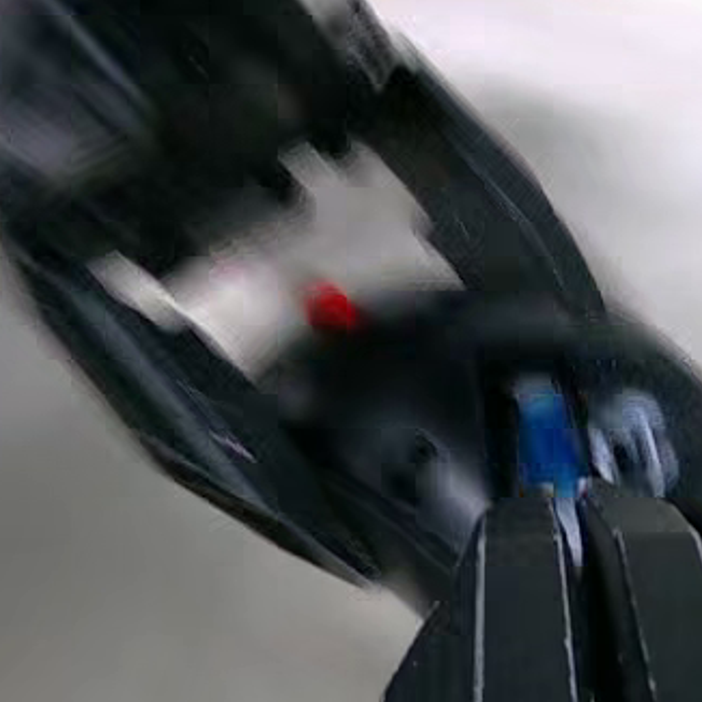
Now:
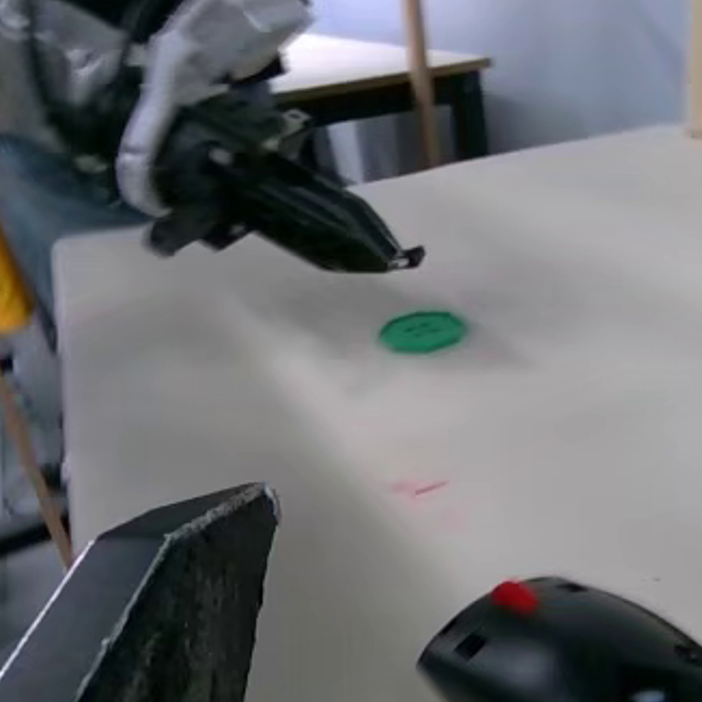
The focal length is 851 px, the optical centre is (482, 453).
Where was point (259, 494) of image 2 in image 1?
on the gripper
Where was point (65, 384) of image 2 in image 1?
out of view
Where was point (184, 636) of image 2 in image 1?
on the gripper
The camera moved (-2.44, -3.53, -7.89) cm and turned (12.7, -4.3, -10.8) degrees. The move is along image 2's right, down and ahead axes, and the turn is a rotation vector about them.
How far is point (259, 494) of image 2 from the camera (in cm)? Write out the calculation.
In image 1: it moves with the camera, so can't triangulate
Depth by eye ≈ 9.6 cm
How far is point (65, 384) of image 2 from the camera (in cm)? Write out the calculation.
In image 1: out of view, so can't triangulate
Depth by eye ≈ 45.5 cm
